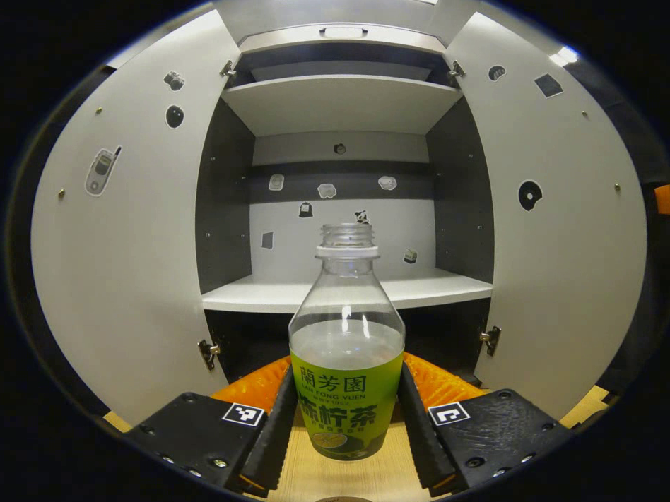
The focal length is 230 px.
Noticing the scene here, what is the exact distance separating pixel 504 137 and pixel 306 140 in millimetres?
487

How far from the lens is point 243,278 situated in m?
0.512

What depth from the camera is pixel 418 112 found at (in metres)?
0.423

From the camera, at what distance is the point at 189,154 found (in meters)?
0.251

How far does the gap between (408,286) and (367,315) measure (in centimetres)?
28.3

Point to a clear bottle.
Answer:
(346, 302)

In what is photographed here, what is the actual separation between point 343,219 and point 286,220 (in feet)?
0.477

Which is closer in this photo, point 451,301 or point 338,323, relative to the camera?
point 338,323

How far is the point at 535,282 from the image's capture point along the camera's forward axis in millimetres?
196

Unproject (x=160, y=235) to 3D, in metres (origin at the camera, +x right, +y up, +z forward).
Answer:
(-0.212, 0.022, 0.211)

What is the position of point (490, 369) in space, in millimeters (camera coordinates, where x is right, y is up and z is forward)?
(249, -221, 253)

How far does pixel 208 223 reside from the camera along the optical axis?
0.350 metres

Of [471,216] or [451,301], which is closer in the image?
[451,301]

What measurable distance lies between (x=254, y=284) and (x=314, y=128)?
0.476m

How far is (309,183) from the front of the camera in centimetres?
55.6

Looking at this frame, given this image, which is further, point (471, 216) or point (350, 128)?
point (350, 128)

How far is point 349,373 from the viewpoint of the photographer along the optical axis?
0.089 m

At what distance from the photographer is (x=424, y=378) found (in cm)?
9.6
